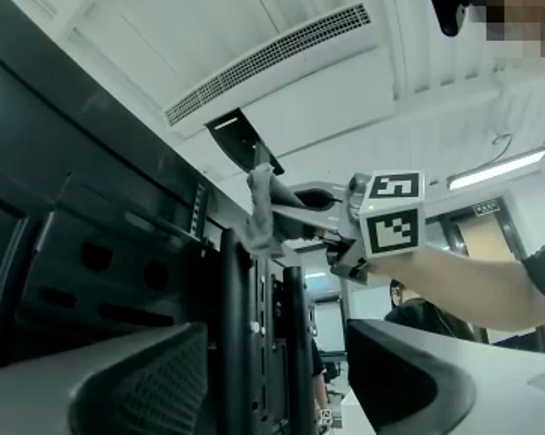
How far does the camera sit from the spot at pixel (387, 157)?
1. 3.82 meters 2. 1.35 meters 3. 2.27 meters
3.
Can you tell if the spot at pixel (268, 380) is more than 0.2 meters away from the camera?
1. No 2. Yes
2.
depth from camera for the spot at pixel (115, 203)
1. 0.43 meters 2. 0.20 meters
2.
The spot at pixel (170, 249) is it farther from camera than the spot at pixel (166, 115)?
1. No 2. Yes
1.
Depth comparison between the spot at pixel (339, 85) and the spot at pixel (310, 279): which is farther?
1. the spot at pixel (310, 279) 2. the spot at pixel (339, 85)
1.
